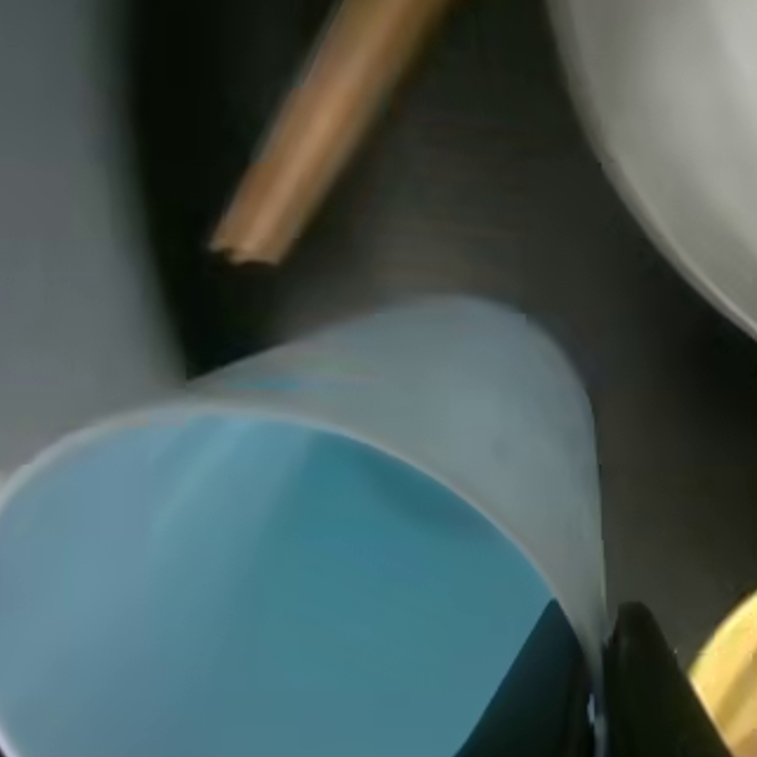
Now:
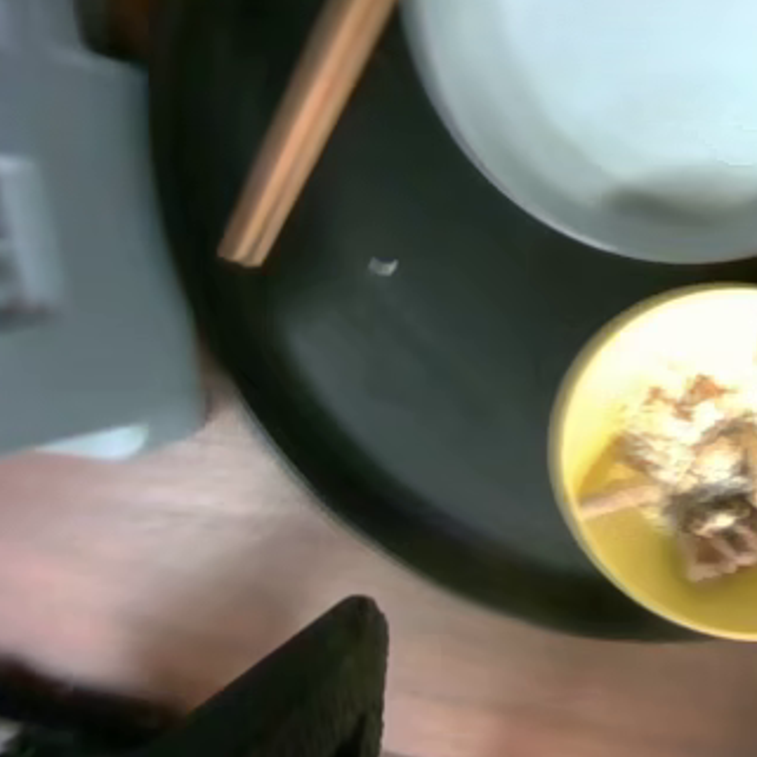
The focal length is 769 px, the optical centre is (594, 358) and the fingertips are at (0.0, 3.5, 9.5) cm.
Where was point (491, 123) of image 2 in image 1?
[650, 115]
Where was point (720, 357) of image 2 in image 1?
out of view
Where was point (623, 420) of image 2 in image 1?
out of view
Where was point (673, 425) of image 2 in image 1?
out of view
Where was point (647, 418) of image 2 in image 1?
out of view
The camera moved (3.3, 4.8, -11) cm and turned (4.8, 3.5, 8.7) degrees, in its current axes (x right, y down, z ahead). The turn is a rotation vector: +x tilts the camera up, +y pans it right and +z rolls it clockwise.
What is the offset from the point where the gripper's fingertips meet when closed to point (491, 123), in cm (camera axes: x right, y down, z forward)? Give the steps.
Same point in image 1: (650, 115)
Lens distortion: small
With the camera's turn undone = (650, 115) rotated by (-4.8, -3.5, -8.7) degrees = (571, 182)
Parallax in x = 571 - 491 = 80 px
Pixels from centre = 571 - 594 = -23 px
Depth = (focal length * move right - pixels from centre * move ahead) / parallax = (769 * 3.3 - (-23) * (-11)) / 80 = (2537.7 - 253) / 80 = 2284.7 / 80 = 28.6 cm
Right of the camera = (x - centre x) * depth / focal length = (491 - 594) * 28.6 / 769 = -3.8 cm
Down from the camera = (y - centre y) * depth / focal length = (123 - 358) * 28.6 / 769 = -8.7 cm
Offset = (right, down, depth) - fingertips = (-3.8, -8.7, 28.6) - (0.0, 3.5, 9.5) = (-3.8, -12.2, 19.1) cm
Is that point where the fingertips would close? no
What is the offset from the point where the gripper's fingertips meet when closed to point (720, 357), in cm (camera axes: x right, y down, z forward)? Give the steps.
Same point in image 1: out of view, so can't triangulate
Depth: about 27.9 cm
Right of the camera = (x - centre x) * depth / focal length = (720 - 594) * 27.9 / 769 = 4.6 cm
Down from the camera = (y - centre y) * depth / focal length = (357 - 358) * 27.9 / 769 = 0.0 cm
Offset = (right, down, depth) - fingertips = (4.6, 0.0, 27.9) - (0.0, 3.5, 9.5) = (4.6, -3.5, 18.4) cm
Is that point where the fingertips would close? no
